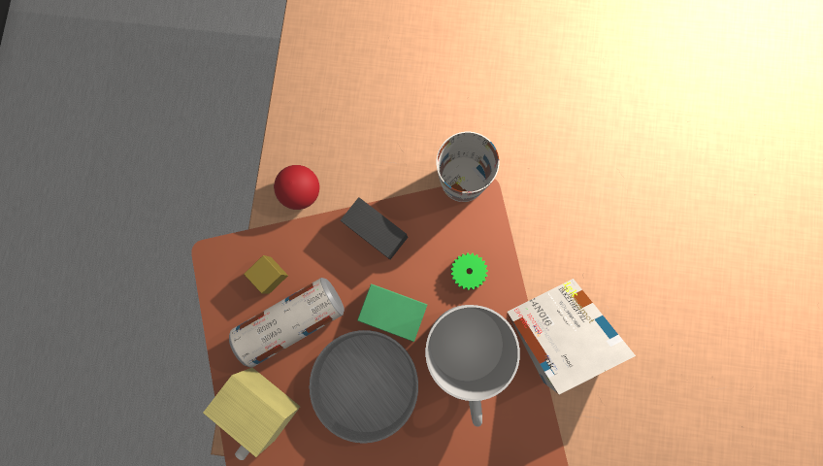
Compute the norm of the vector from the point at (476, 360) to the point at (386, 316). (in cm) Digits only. 12.4
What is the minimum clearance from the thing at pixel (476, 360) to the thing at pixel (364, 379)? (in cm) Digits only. 2.0
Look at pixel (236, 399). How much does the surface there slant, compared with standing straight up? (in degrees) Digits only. 90
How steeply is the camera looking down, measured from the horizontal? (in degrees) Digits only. 83
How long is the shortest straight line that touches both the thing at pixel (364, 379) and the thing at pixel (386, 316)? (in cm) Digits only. 0.4
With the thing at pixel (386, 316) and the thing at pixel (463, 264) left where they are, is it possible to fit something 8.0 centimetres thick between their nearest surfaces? No.
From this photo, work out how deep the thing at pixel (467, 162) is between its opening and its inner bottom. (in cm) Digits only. 8.5
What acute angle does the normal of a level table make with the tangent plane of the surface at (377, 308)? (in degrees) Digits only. 90
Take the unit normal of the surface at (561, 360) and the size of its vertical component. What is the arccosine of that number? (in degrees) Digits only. 40
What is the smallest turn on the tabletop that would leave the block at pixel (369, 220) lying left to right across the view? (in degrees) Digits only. 38
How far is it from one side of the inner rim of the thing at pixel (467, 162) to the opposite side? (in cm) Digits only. 6.9
